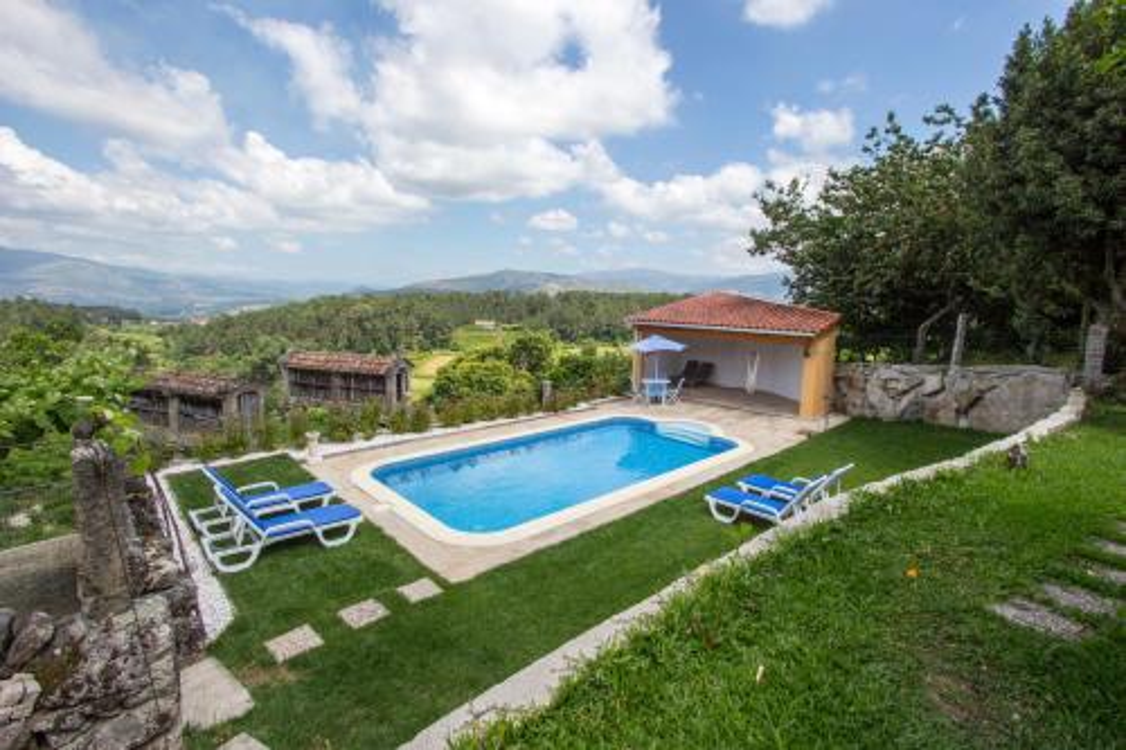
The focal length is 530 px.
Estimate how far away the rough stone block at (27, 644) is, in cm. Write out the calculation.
Opposite edges: (14, 615), (14, 673)
Real size ≈ 30.6 cm
Size in the image = 673 − 615 = 58 px
Distance from the camera = focal length × real size ÷ size in the image = 530 × 30.6 ÷ 58 = 279.6 cm
